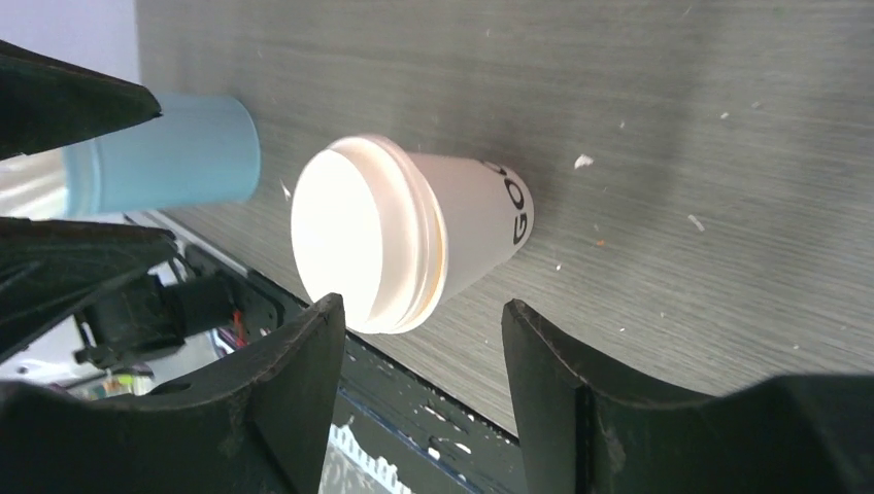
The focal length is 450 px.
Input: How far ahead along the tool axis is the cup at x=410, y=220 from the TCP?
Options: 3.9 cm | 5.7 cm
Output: 3.9 cm
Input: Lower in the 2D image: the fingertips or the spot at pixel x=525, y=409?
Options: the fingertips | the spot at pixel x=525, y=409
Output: the spot at pixel x=525, y=409
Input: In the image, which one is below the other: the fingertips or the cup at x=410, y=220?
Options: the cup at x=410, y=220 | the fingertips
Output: the fingertips
